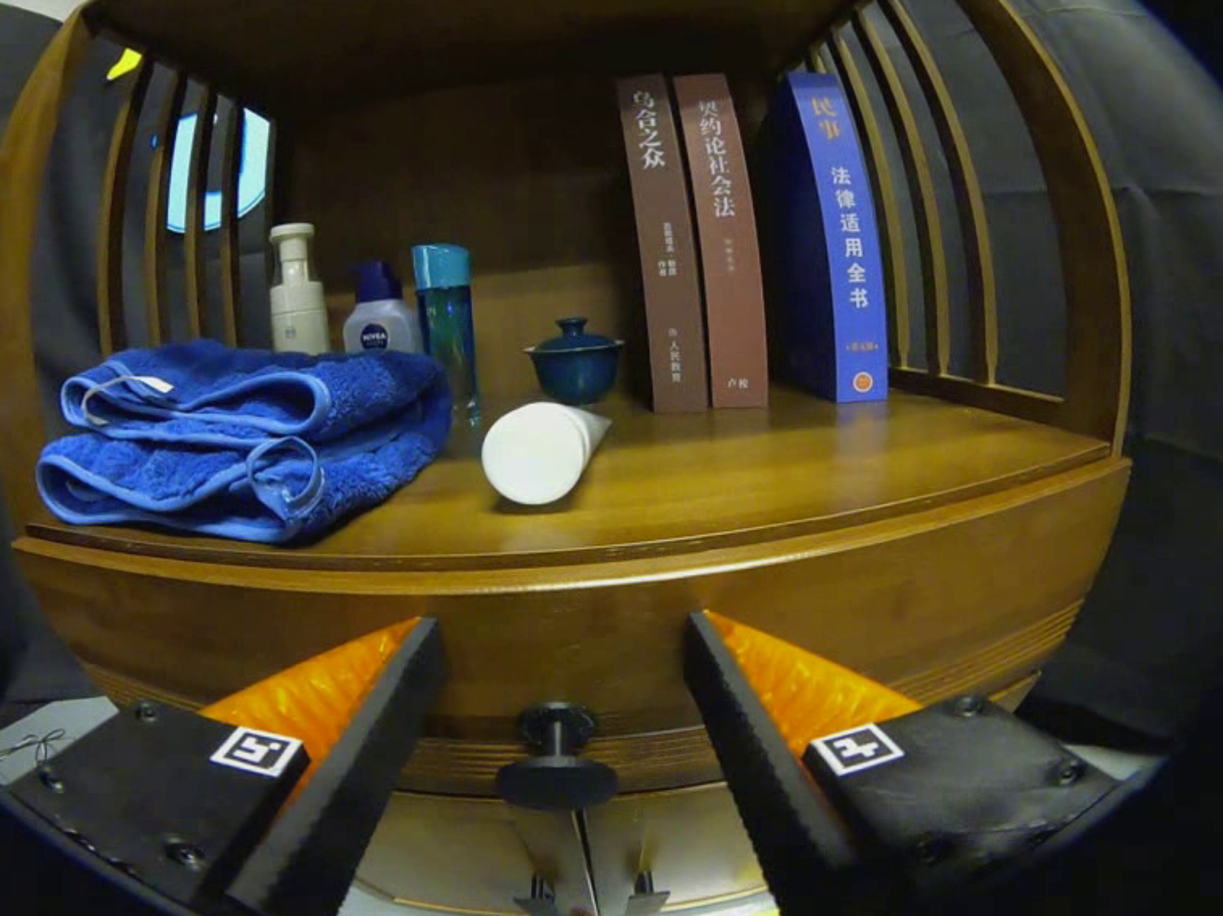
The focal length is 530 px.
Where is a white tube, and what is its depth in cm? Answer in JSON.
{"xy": [542, 451], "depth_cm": 18.3}
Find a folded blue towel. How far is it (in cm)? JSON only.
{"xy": [239, 433], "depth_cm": 16.8}
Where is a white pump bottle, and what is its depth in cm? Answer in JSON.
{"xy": [298, 291], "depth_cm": 34.9}
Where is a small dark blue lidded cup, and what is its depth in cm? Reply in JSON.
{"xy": [574, 361], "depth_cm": 36.8}
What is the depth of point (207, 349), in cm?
26.6
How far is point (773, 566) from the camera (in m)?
0.13
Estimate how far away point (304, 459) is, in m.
0.16
